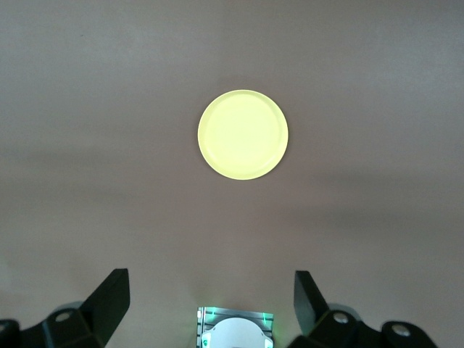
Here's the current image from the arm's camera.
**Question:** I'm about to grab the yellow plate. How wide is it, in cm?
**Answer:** 18.4

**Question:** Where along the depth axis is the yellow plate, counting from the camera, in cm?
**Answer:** 58.2

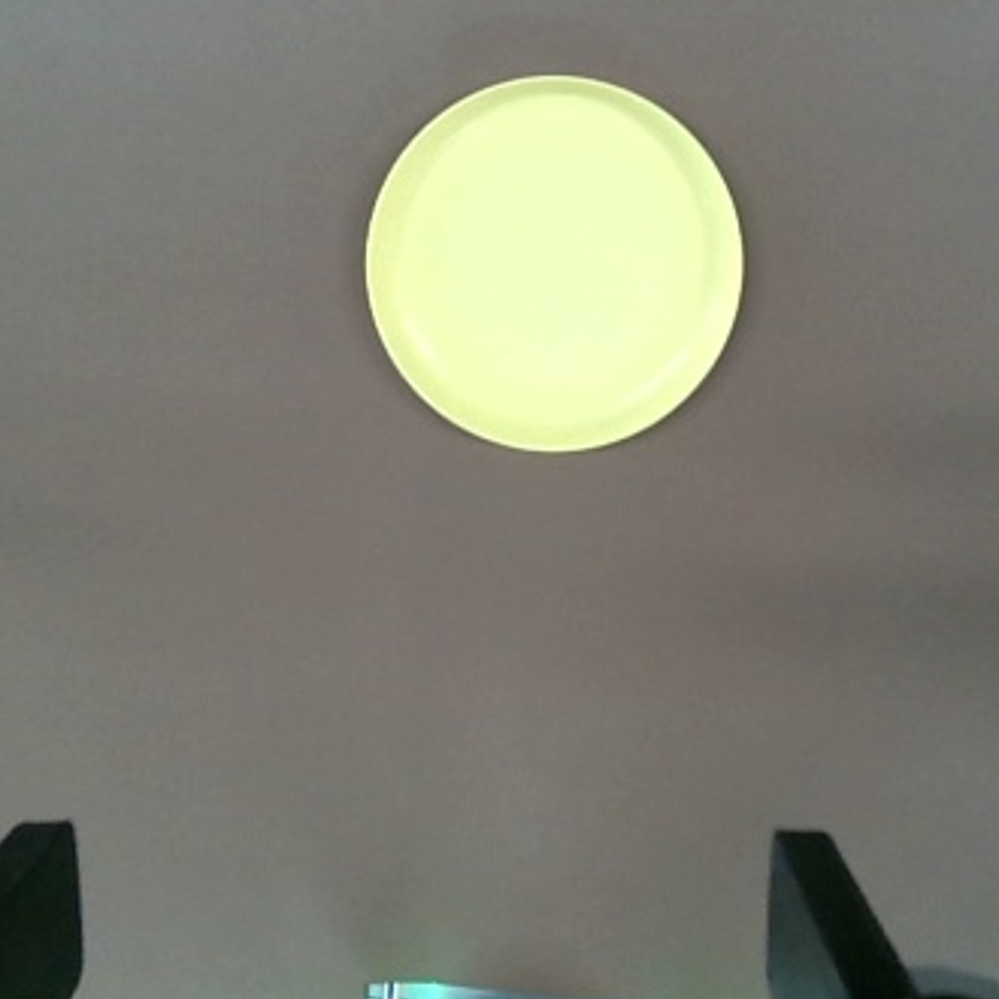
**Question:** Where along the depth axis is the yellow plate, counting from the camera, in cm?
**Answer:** 58.3

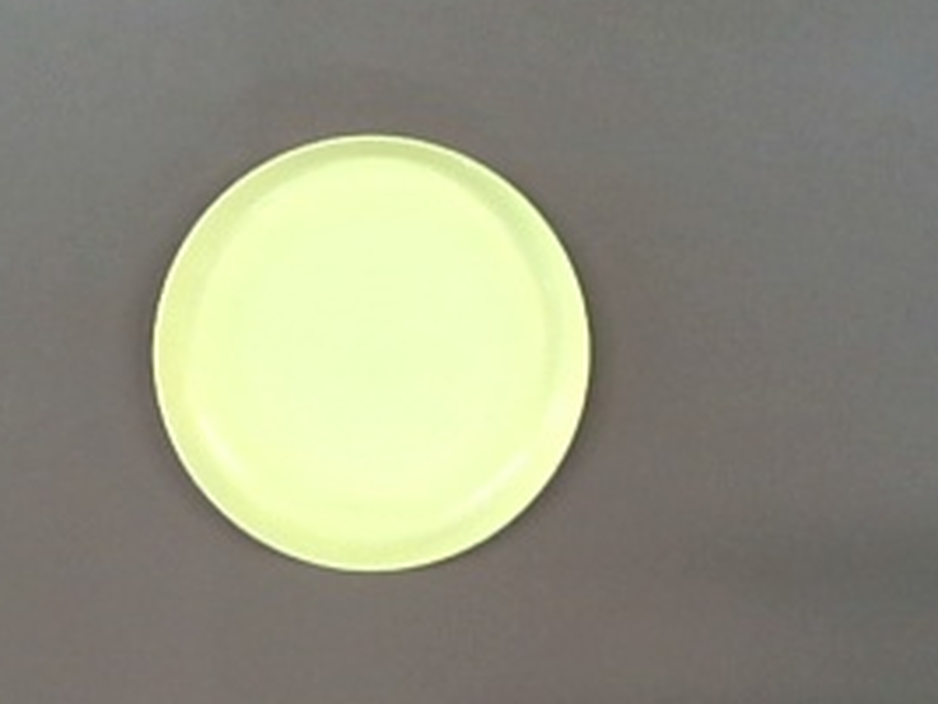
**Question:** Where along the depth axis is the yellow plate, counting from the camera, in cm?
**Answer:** 58.3

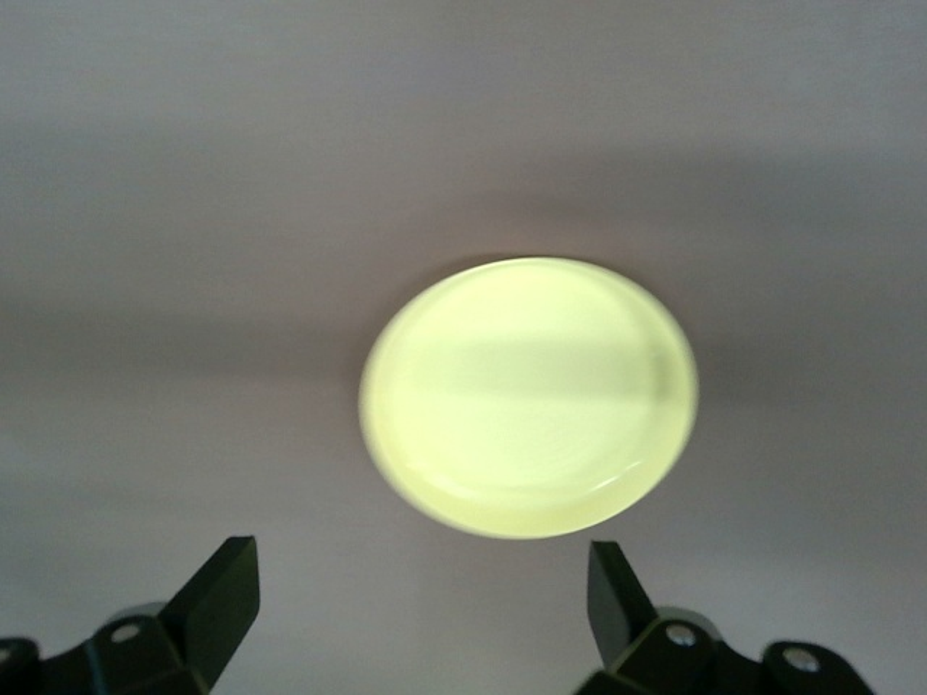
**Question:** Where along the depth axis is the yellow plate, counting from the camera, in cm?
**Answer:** 32.2

